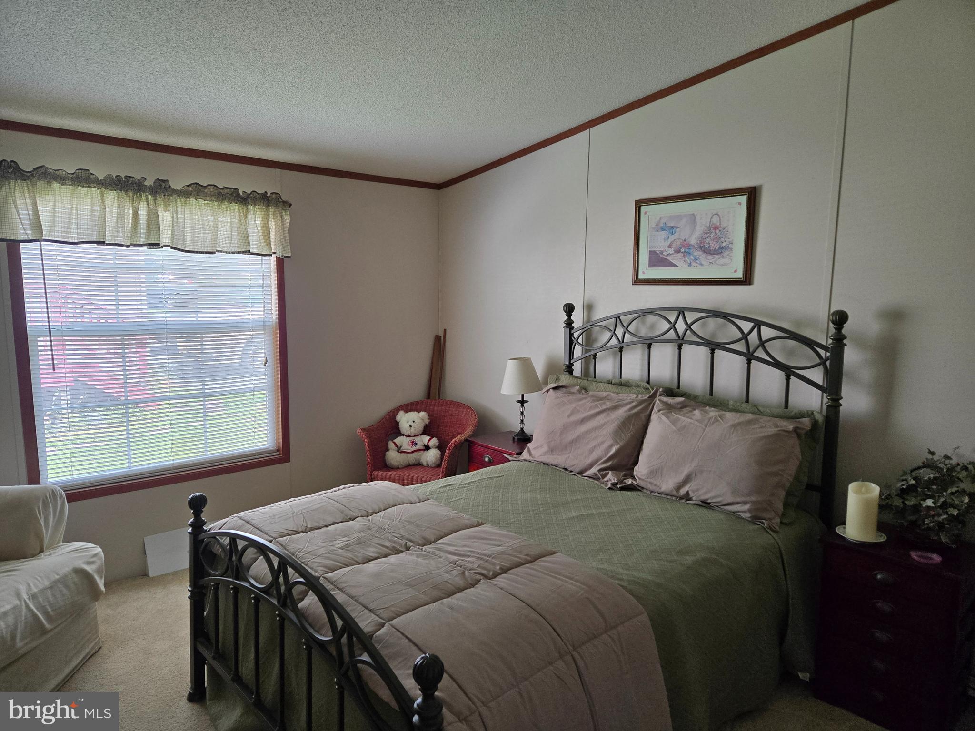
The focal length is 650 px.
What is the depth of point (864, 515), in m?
2.221
